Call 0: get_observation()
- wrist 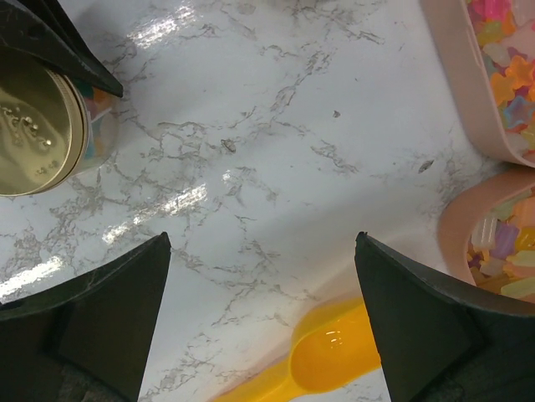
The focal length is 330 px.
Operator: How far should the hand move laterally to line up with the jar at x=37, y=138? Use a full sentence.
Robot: Relative to the jaws, the side-to-side position of the jar at x=37, y=138 is 0.121 meters to the left.
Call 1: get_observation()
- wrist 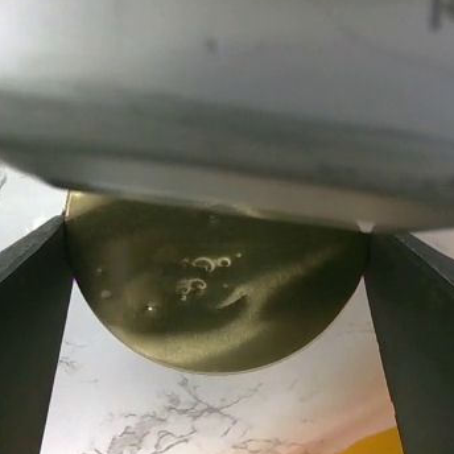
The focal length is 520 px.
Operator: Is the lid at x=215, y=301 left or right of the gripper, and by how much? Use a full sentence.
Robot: Relative to the jaws, the side-to-side position of the lid at x=215, y=301 is 0.001 meters to the left.
